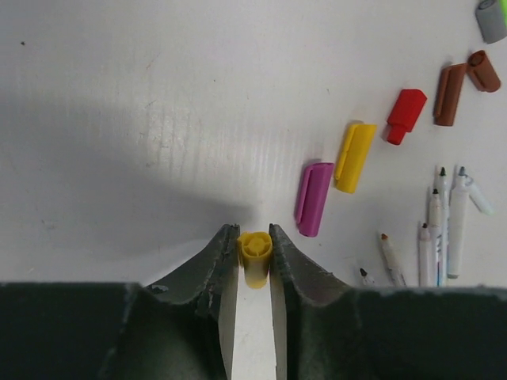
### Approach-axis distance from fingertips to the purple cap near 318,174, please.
32 mm or so.

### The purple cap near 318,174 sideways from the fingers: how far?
Should be 33 mm to the right.

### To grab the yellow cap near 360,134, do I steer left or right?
Right, no doubt.

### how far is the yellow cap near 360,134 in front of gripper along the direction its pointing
55 mm forward.

